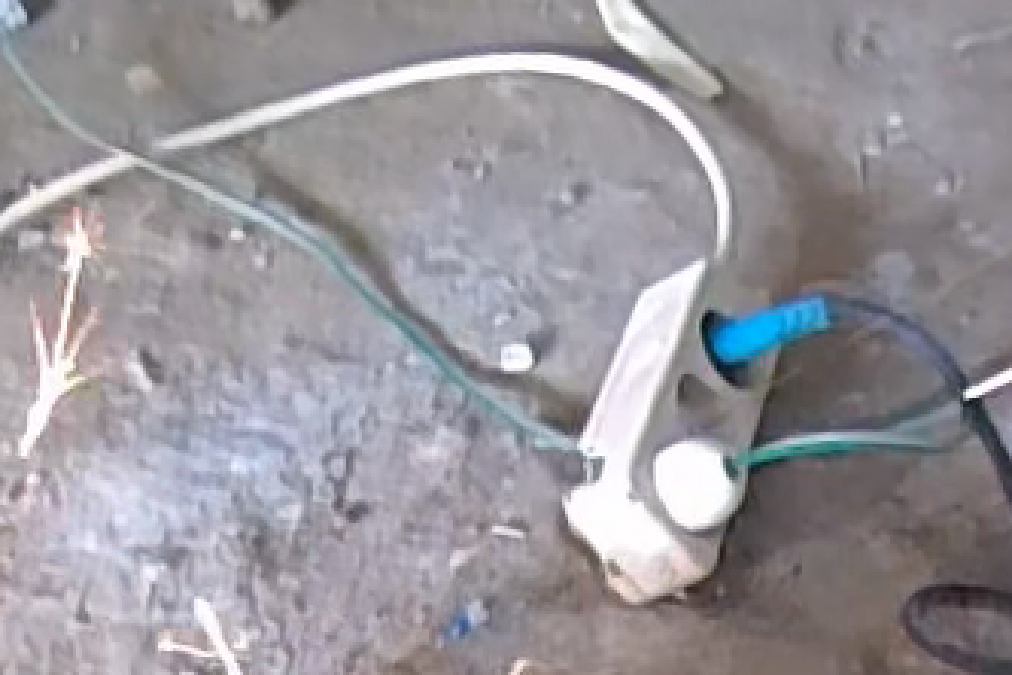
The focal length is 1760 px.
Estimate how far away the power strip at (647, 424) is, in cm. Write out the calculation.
Edges: (718, 266), (619, 597)
Real size ≈ 14.4 cm
Apparent size = sqrt((718 - 619)^2 + (597 - 266)^2) = 345 px
Depth = focal length * real size / apparent size = 1760 * 14.4 / 345 = 73.5 cm
